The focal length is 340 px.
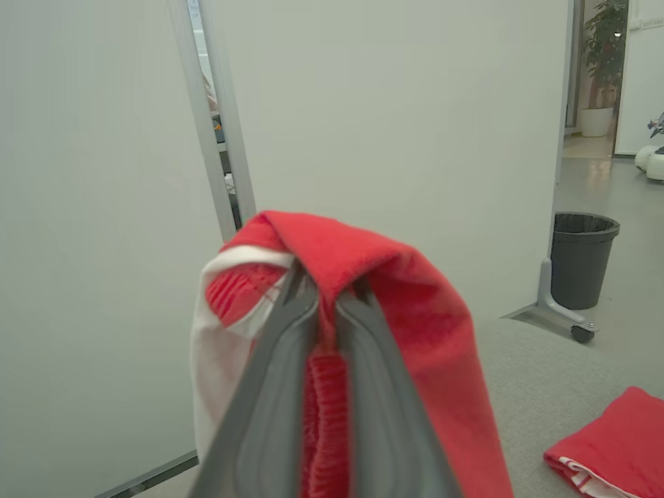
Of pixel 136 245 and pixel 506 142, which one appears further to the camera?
pixel 506 142

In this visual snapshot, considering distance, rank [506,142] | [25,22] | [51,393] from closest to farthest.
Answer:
[25,22], [51,393], [506,142]

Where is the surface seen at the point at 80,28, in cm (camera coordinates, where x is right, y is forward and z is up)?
(-31.2, 38.0, 27.5)

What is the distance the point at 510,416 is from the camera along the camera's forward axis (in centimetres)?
49.2

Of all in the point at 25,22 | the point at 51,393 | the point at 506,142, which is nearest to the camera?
the point at 25,22

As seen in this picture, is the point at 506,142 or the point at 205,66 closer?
the point at 205,66

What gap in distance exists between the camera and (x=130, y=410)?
1.804 ft

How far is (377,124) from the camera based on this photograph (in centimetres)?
61.3

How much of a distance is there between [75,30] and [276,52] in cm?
26.2

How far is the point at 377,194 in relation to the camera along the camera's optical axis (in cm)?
65.4

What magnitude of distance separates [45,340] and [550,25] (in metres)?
1.14

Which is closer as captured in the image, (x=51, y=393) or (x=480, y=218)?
(x=51, y=393)

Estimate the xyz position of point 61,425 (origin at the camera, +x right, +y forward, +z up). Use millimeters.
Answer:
(-432, 507, -284)

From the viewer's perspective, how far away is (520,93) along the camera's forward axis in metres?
0.75

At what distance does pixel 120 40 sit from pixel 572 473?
2.501 feet

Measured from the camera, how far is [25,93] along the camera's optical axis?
37.5 cm

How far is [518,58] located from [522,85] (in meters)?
0.06

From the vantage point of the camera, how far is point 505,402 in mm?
517

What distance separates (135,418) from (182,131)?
485 mm

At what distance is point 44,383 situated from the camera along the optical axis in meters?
0.48

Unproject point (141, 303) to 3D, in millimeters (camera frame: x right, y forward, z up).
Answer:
(-299, 512, -85)

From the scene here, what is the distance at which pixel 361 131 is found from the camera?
600mm

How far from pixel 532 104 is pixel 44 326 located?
1041mm
